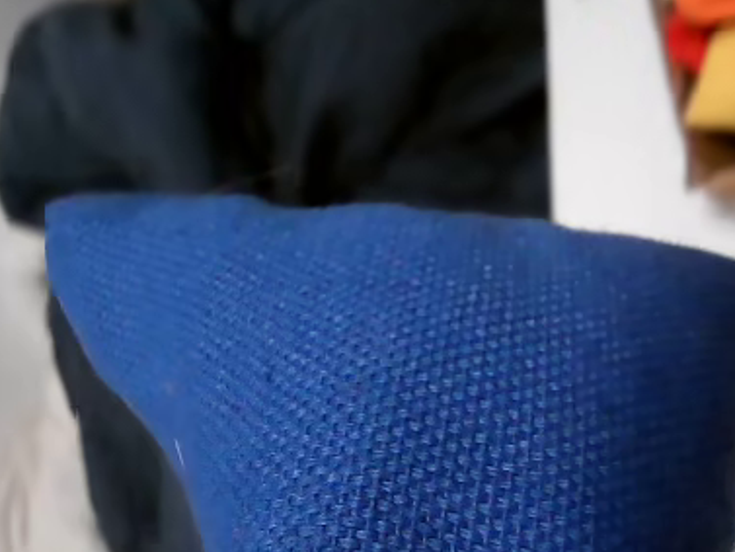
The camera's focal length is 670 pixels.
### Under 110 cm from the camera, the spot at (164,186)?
Yes.

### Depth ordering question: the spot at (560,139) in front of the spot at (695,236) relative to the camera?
No.

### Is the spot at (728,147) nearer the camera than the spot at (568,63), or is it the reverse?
The spot at (728,147).

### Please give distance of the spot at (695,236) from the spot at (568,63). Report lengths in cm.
13.7 cm.

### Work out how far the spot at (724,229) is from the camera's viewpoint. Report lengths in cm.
32.6 cm.

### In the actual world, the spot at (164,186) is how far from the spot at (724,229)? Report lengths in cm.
42.8 cm.

